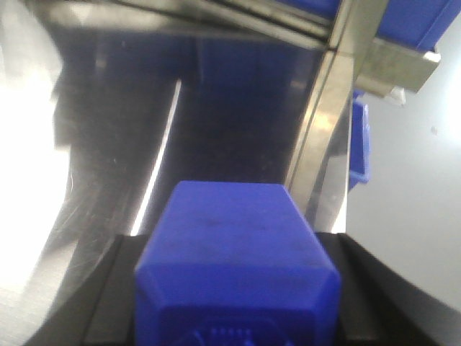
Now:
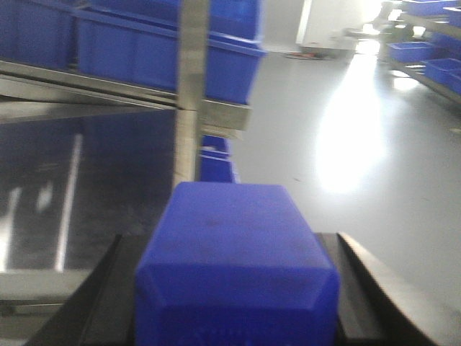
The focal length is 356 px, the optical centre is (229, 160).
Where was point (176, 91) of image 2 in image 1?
[331, 16]
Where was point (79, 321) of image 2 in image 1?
on the gripper
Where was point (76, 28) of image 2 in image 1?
out of view
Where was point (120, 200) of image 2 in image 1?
hidden
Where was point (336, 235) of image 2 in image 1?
on the gripper
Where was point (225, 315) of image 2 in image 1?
on the gripper
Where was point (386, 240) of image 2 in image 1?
out of view
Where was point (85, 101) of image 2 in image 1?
[200, 16]
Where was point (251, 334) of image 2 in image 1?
on the gripper
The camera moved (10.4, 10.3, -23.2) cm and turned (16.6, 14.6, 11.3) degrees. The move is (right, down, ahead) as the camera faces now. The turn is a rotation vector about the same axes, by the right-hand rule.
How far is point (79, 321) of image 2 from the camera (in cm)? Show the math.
Match in image 1: it moves with the camera, so can't triangulate
Depth by eye: about 7.7 cm
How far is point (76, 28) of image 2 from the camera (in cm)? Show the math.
Match in image 1: out of view, so can't triangulate
Depth by eye: about 88.9 cm
